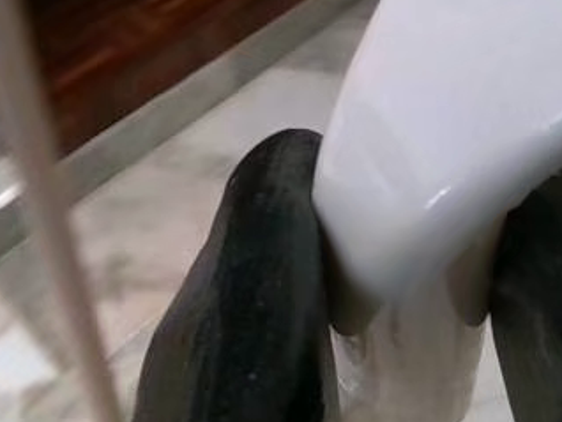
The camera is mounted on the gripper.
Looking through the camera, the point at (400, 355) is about eight centimetres away.
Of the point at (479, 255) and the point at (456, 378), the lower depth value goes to the point at (479, 255).
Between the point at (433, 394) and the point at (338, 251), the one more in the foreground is the point at (338, 251).
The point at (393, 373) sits nine centimetres from the camera.
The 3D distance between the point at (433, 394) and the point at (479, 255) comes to four centimetres.
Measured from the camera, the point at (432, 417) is eleven centimetres away.
